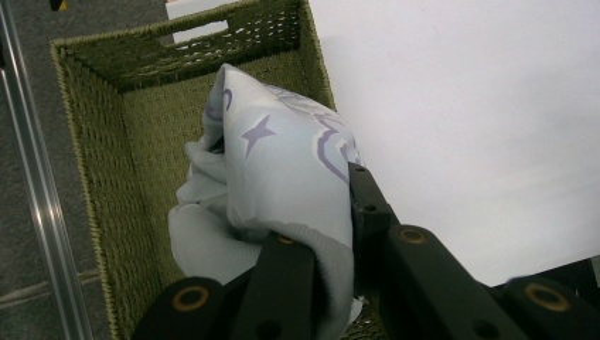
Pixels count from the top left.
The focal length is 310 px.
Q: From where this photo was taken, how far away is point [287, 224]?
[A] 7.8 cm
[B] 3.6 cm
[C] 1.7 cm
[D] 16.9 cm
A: [A] 7.8 cm
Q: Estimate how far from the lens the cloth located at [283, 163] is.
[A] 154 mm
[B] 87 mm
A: [B] 87 mm
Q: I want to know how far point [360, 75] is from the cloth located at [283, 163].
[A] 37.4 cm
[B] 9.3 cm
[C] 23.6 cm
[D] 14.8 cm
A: [A] 37.4 cm
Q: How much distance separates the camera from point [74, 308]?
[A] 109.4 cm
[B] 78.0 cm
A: [A] 109.4 cm
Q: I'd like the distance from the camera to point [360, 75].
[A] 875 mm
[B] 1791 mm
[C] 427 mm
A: [C] 427 mm
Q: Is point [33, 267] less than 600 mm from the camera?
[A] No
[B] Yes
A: [A] No
